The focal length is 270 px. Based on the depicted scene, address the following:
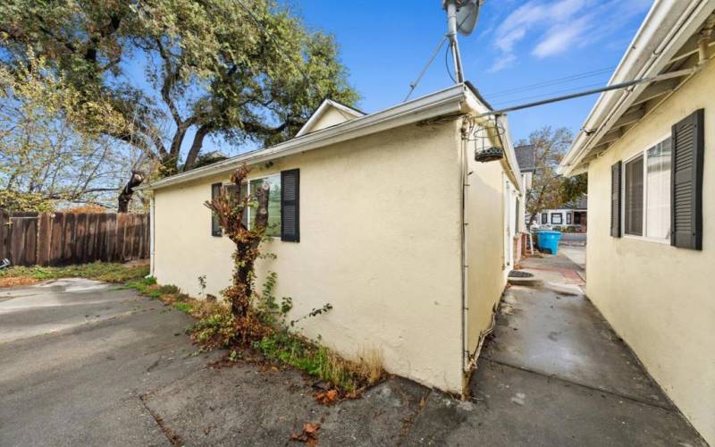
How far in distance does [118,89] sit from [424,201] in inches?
535

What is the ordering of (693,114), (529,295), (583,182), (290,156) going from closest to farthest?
1. (693,114)
2. (290,156)
3. (529,295)
4. (583,182)

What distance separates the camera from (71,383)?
2.88 metres

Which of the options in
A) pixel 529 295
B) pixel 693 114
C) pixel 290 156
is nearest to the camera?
pixel 693 114

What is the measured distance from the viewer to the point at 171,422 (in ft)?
7.46

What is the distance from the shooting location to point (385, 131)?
9.43 ft

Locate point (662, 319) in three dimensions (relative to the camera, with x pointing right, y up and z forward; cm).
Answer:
(292, -92, 255)

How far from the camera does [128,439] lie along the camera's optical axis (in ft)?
6.86

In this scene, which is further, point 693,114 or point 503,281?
point 503,281

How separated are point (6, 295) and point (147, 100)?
8.40 m

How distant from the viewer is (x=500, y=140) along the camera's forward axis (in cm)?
318

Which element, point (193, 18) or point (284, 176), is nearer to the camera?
point (284, 176)

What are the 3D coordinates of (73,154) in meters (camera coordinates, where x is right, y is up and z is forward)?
(-9.74, 2.38, 9.14)

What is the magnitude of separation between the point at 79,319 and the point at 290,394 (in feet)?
15.9

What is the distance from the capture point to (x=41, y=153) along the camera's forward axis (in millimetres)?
8484

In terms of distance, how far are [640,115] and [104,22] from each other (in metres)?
14.4

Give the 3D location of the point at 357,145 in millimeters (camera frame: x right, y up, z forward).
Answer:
(-5, 919, 3129)

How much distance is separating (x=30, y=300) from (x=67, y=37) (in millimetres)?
8994

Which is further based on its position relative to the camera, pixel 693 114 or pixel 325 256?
pixel 325 256

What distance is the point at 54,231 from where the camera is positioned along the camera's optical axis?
8.80 m

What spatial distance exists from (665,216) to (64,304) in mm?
9825

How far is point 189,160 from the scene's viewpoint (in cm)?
1330

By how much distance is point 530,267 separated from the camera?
28.9 feet
